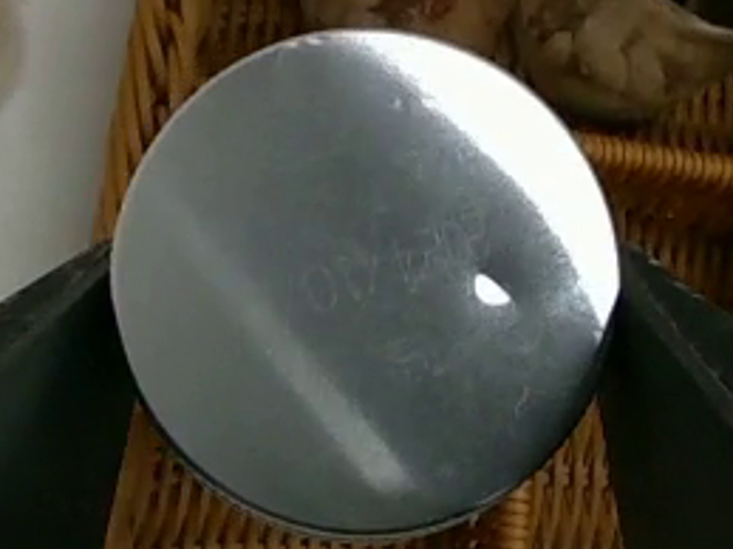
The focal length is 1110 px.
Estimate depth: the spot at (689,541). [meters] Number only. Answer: 0.103
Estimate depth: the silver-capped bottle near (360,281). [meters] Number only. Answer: 0.126
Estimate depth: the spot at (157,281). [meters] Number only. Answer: 0.125
